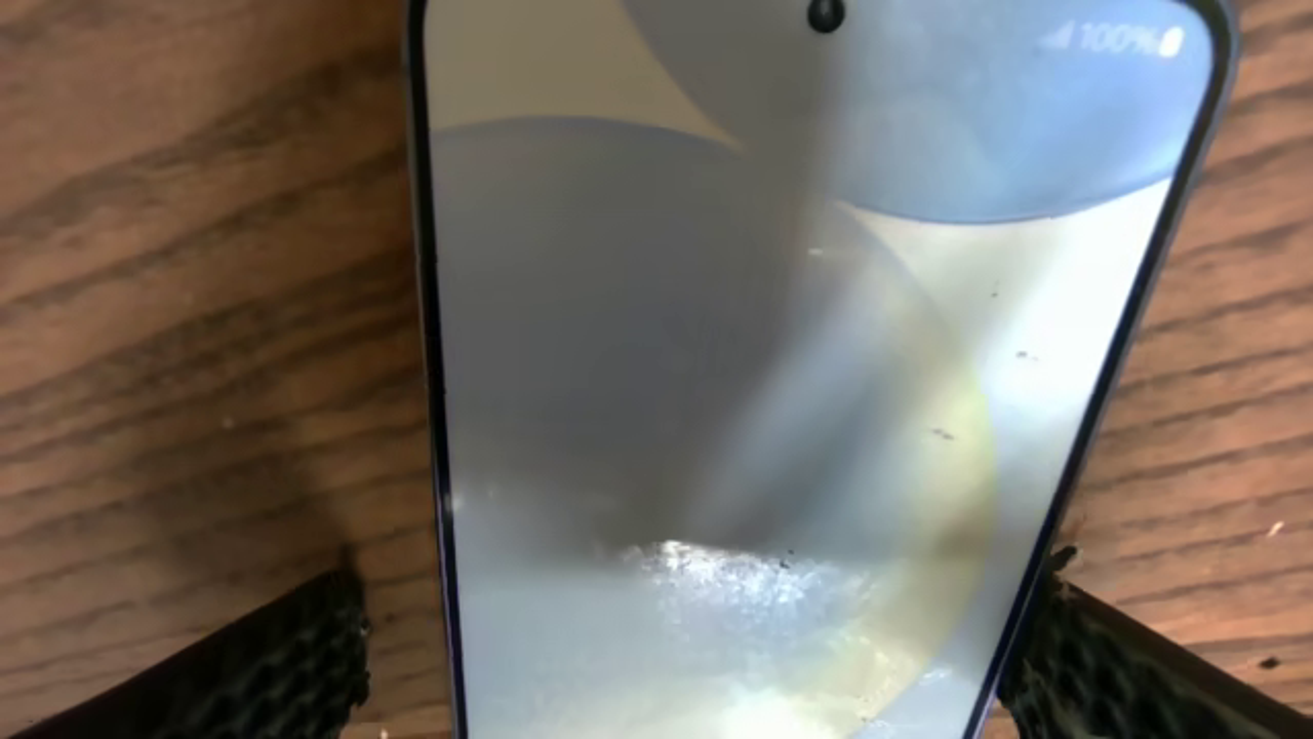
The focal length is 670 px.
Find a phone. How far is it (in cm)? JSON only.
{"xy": [794, 214], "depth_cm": 6.8}
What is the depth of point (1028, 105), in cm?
6.4
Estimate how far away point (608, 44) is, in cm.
6.3
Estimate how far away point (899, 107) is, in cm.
6.4
